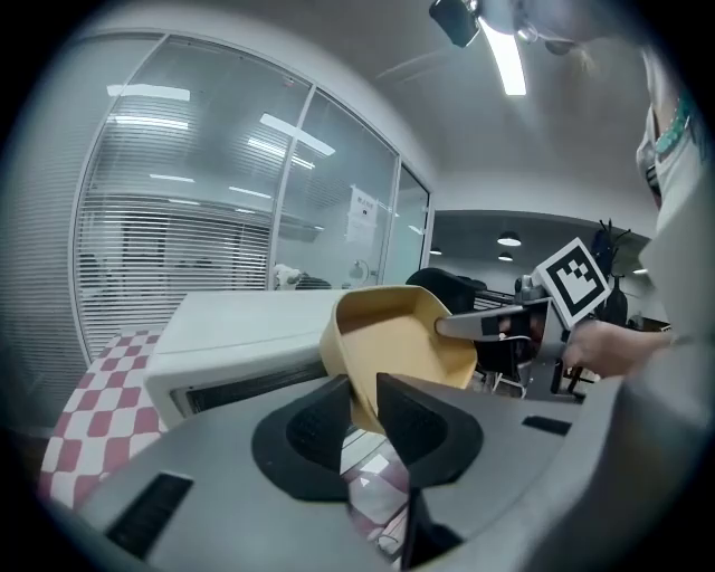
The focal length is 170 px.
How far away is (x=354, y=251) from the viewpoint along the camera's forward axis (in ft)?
4.430

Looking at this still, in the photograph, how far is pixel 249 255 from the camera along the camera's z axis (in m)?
0.807

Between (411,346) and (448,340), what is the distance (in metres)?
0.052

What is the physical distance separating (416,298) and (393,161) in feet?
6.110

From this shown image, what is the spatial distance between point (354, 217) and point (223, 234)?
0.911m

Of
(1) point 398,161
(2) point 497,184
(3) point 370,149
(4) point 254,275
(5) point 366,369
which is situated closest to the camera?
(5) point 366,369

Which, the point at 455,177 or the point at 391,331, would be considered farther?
the point at 455,177

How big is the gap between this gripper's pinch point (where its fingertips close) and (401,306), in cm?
11.4

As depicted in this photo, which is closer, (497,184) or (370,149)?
(370,149)

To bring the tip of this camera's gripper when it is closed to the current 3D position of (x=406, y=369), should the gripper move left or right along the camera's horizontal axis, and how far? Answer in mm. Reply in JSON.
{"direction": "right", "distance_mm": 42}

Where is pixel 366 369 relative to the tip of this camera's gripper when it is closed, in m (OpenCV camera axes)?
(0.000, 0.023, 0.038)

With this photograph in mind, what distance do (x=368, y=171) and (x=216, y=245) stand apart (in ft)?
4.142

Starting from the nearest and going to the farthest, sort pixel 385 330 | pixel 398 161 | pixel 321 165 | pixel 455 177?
pixel 385 330, pixel 321 165, pixel 398 161, pixel 455 177

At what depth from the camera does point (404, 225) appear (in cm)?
186.2

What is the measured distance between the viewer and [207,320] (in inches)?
6.22

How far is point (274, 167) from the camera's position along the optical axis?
2.555 feet

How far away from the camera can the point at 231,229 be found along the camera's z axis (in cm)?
71.3

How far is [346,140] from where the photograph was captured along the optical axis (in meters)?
1.058

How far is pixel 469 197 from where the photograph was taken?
198.7 cm

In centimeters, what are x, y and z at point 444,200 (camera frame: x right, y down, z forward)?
(126.9, -130.0, 219.2)

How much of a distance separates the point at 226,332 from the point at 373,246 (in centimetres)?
145.2

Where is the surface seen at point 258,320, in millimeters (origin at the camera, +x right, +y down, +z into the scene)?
(-125, 41, 190)

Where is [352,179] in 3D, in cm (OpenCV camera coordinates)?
(-5.0, -84.6, 118.2)

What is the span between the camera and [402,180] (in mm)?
1690

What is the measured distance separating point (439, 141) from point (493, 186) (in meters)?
1.204

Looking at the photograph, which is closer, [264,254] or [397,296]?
[397,296]

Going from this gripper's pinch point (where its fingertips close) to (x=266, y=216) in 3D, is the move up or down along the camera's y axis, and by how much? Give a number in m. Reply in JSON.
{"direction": "up", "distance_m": 0.450}
